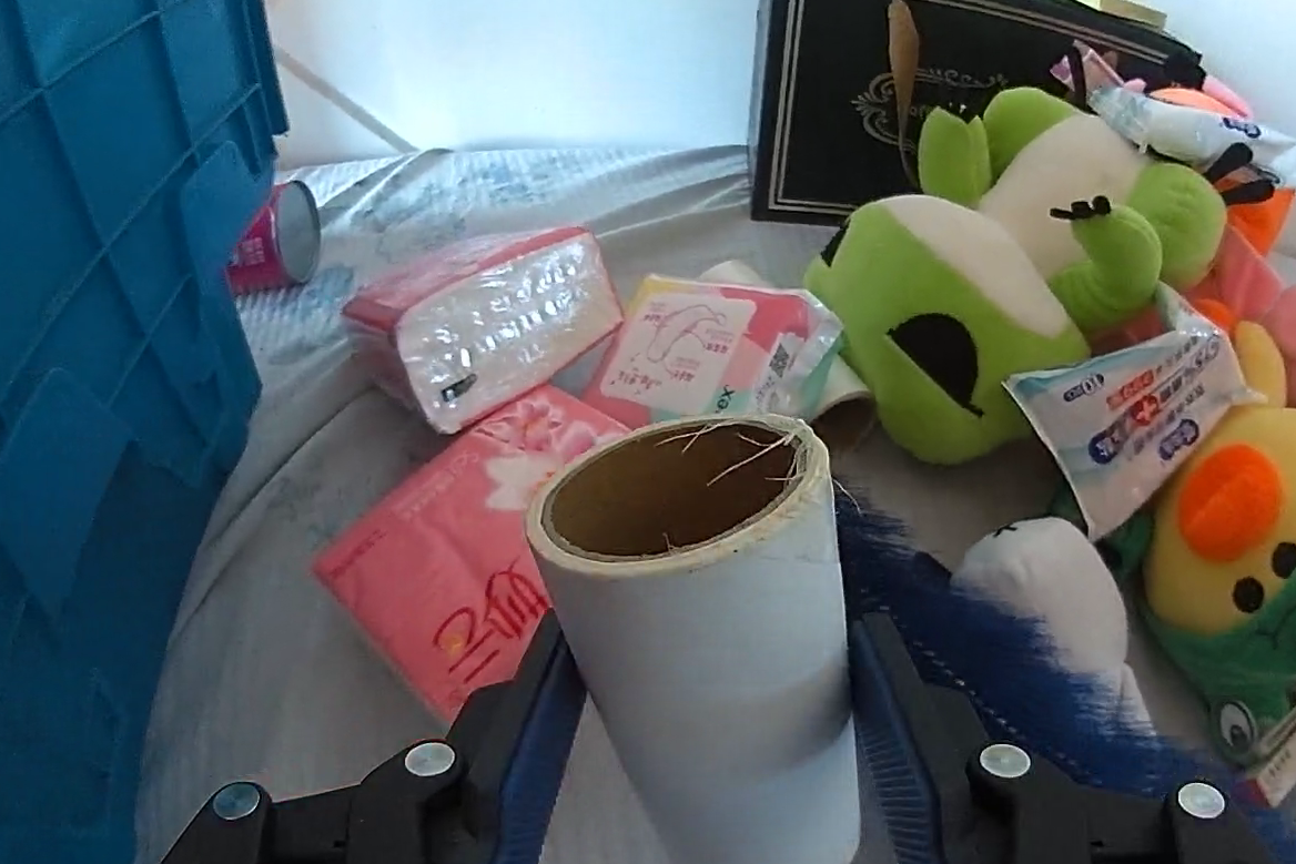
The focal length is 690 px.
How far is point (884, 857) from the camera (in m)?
0.198
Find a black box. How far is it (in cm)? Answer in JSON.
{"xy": [989, 29], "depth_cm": 31.8}
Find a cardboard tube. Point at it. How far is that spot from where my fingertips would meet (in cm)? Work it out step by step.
Where the fingertips would meet: at (720, 628), depth ≈ 13.1 cm
Cardboard tube: at (656, 590), depth ≈ 8.6 cm
Ahead = object depth − fingertip depth = 8.6 − 13.1 = -4.5 cm
Right of the fingertips ≈ -0.8 cm
Down from the fingertips ≈ -1.7 cm
Straight-line distance = √(ahead² + right² + down²) = √((-4.5)² + (-0.8)² + (-1.7)²) = 4.9 cm
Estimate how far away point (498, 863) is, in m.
0.064
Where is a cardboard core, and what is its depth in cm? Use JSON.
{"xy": [668, 489], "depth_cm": 12.2}
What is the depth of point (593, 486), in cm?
11.6
